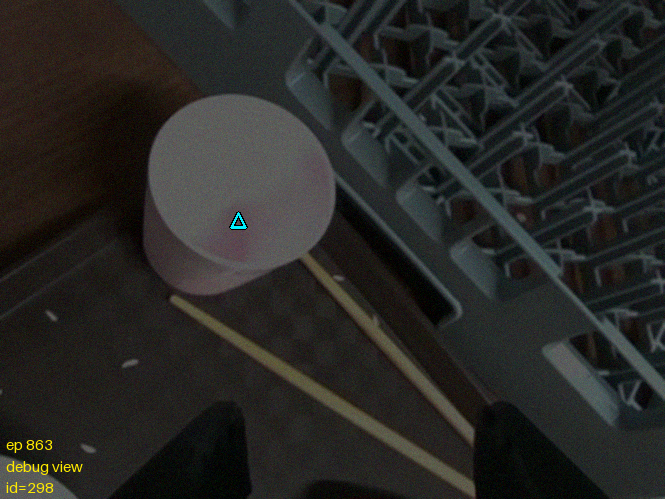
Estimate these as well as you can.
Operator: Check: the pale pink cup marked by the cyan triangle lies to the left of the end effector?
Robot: yes
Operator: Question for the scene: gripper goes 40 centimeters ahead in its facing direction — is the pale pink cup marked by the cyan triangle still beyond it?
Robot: no
